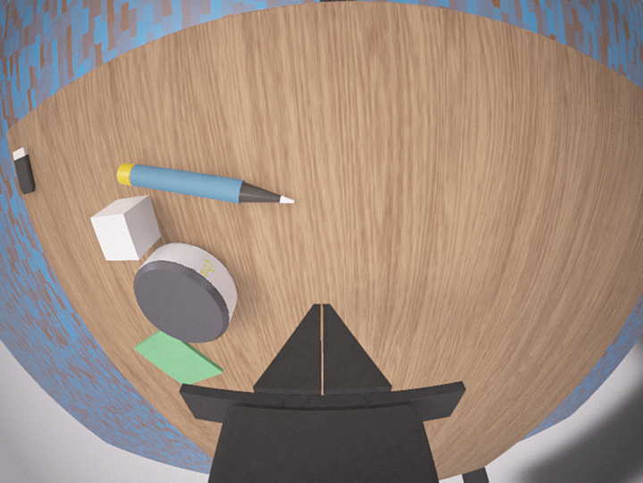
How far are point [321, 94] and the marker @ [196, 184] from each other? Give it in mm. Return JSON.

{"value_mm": 96}

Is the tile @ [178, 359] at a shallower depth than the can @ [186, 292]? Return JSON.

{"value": false}

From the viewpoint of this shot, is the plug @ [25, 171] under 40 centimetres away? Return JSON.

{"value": true}

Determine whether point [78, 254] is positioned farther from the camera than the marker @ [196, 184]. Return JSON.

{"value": true}

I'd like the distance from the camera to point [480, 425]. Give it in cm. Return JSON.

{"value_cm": 41.5}

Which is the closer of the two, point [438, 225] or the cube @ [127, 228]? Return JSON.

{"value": "cube @ [127, 228]"}

